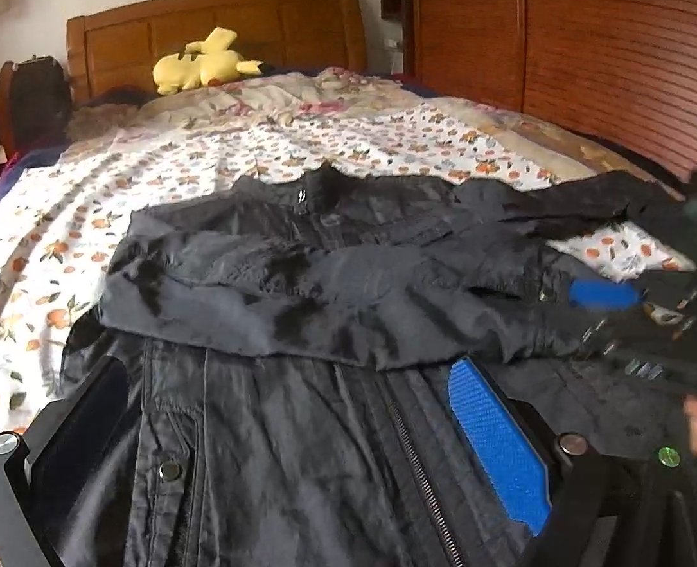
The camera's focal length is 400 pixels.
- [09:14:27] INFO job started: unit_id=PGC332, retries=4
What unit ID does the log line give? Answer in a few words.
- PGC332
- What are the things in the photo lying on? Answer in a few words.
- A bed with patterned covers
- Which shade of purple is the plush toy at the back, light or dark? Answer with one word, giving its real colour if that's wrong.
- Yellow
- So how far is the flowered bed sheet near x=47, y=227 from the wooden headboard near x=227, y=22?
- Somewhere around 59.8 inches.
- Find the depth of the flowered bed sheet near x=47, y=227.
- About 19.7 inches from the camera.
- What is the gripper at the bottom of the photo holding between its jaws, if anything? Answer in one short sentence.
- It isn't holding anything, as its jaws are open over the black clothing.
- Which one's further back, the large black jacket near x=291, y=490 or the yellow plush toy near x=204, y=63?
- The yellow plush toy, it's more distant.
